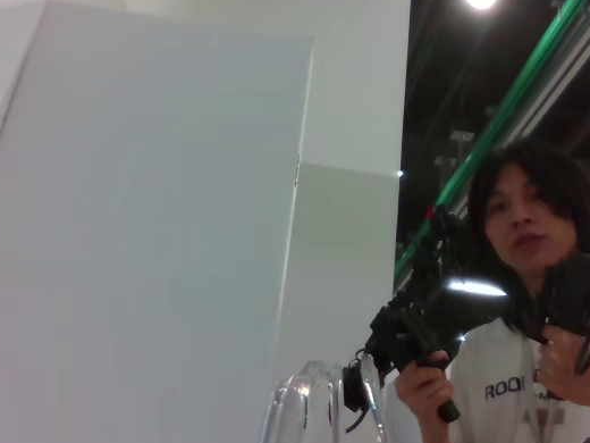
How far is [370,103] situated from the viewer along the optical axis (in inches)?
85.57

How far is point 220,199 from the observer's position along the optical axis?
0.89 meters

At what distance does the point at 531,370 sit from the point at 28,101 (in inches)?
31.74

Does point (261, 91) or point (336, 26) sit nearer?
point (261, 91)

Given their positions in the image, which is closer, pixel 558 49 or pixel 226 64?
pixel 226 64

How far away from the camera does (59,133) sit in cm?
88.2

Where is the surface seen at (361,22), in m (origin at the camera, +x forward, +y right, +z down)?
(2.282, 0.219, -0.659)

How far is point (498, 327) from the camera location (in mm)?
1136

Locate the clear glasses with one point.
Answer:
(304,425)

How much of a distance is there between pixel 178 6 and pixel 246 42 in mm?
1149

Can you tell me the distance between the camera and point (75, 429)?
2.516ft

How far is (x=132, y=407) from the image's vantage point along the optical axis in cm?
78.4

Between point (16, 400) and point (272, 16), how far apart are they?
171.2 centimetres

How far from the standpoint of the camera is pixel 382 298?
1950mm

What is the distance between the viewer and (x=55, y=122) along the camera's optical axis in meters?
0.89

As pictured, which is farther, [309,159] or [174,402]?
[309,159]

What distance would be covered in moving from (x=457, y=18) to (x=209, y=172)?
12.264 feet

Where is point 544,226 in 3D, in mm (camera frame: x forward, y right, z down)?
(1061, 377, 7)
